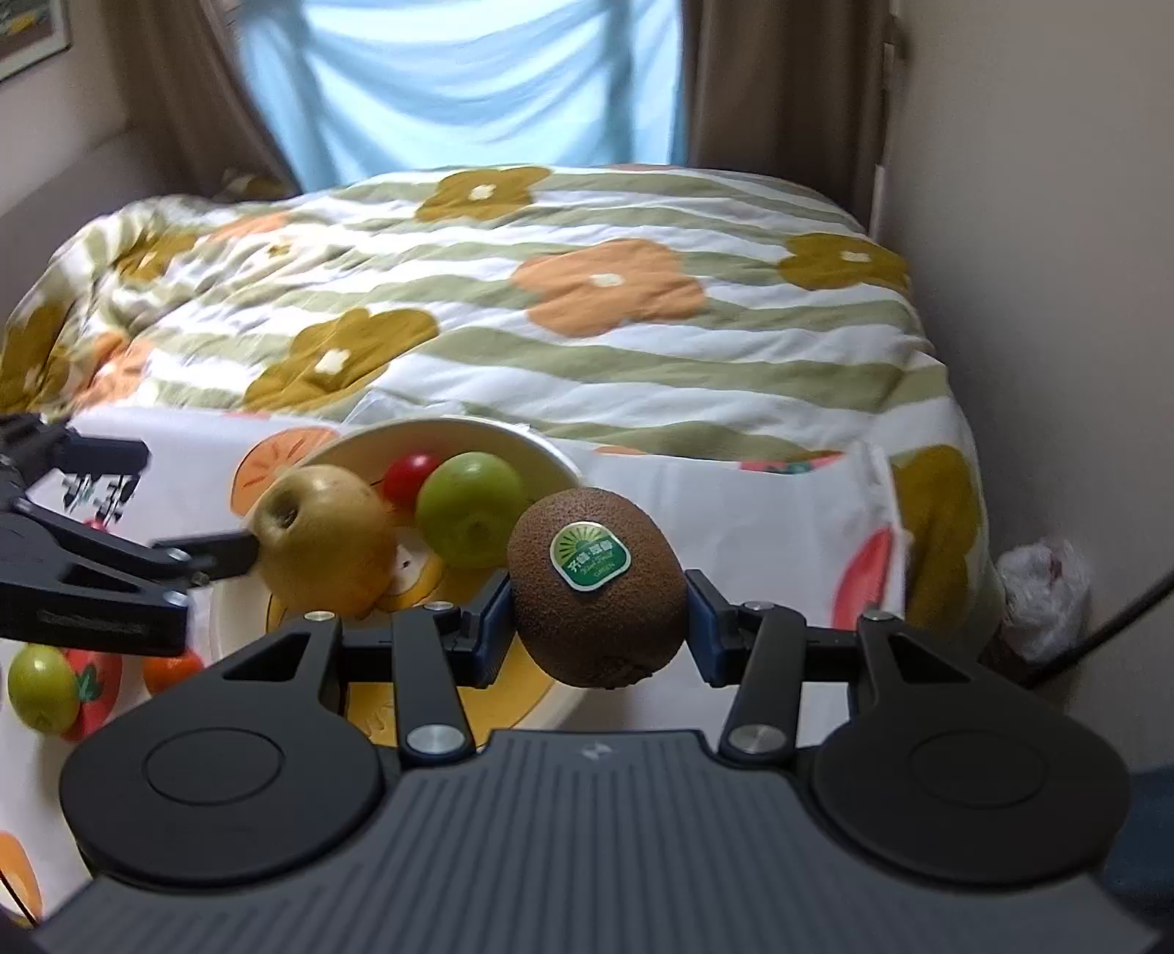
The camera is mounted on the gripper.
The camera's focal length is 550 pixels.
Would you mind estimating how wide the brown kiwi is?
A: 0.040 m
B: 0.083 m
A: 0.040 m
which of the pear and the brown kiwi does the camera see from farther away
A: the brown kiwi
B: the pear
B: the pear
